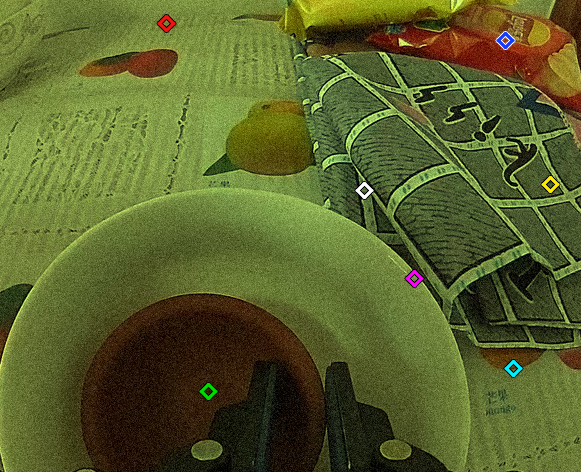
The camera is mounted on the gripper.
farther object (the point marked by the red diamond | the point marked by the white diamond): the point marked by the red diamond
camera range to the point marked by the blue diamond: 26.5 cm
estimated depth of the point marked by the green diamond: 11.3 cm
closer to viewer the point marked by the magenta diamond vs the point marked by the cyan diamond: the point marked by the magenta diamond
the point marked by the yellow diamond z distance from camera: 19.7 cm
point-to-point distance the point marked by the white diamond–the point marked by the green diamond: 11.0 cm
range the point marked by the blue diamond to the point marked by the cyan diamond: 26.1 cm
